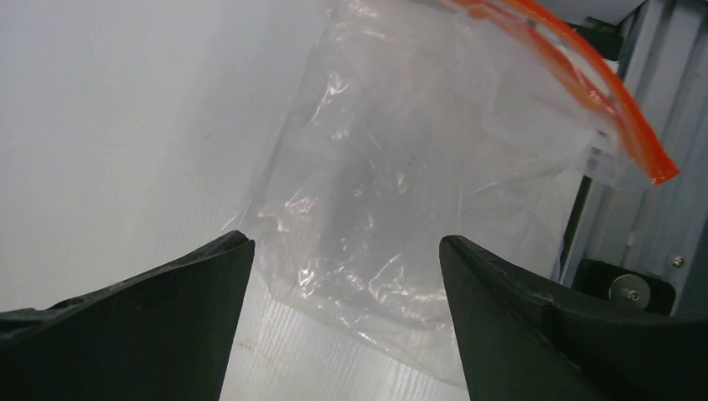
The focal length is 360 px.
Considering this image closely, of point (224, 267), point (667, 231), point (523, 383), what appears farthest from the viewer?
point (667, 231)

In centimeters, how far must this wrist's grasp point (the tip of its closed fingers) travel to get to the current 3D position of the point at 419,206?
14.5

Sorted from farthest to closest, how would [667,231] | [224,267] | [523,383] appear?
[667,231]
[224,267]
[523,383]

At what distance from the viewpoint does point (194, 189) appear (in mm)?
289

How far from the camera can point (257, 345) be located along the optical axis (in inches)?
11.26

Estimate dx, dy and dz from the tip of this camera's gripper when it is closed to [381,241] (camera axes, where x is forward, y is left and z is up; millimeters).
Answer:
(134, -27, -15)

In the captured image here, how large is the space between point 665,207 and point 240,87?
0.345 meters

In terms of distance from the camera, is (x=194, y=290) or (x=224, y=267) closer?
(x=194, y=290)

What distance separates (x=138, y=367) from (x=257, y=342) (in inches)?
9.18

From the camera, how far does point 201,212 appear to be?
28.8cm

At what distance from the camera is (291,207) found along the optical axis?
11.26 inches

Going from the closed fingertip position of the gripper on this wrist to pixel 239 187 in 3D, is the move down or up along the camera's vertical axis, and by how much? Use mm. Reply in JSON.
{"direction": "up", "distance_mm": 27}

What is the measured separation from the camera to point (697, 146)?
27.4 cm

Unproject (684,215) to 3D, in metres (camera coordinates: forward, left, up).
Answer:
(0.274, -0.256, -0.013)

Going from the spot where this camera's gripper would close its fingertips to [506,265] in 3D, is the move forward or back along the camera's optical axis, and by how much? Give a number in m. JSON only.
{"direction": "back", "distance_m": 0.042}

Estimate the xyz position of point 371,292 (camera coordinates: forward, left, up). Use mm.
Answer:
(283, -16, -74)

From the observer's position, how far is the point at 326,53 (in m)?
0.286

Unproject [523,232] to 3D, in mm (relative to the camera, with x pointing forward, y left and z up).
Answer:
(280, -135, -26)

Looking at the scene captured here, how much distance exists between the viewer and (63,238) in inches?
11.50

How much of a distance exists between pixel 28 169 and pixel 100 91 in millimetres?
88

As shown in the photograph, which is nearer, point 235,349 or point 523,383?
point 523,383

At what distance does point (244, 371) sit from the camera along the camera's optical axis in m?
0.286

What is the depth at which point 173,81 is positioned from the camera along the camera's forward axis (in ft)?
0.952

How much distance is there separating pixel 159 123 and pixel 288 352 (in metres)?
0.212

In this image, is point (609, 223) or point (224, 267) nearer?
point (224, 267)

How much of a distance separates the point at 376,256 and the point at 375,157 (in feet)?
0.256
